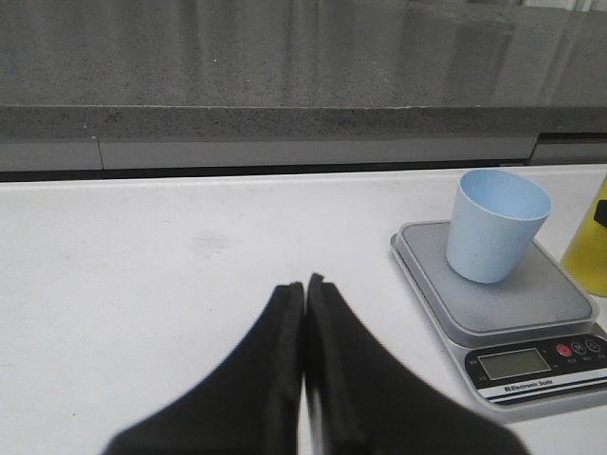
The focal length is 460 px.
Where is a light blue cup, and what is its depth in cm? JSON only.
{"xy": [506, 201], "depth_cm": 41.3}
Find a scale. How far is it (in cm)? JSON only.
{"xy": [524, 338], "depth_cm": 38.5}
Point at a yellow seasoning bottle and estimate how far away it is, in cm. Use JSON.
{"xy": [584, 258], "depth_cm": 46.1}
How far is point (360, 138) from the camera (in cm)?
60.4
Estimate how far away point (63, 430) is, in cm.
32.0
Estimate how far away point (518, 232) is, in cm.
37.0
